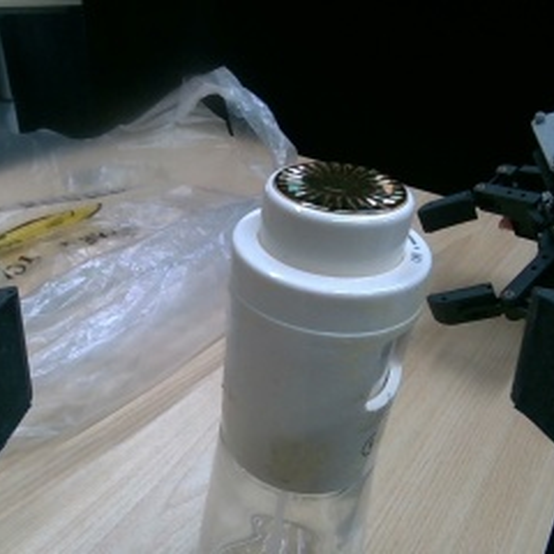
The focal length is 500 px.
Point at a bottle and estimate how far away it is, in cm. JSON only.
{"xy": [324, 347], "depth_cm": 10.5}
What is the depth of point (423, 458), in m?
0.266
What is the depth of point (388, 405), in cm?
12.4
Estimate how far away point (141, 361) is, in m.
0.296
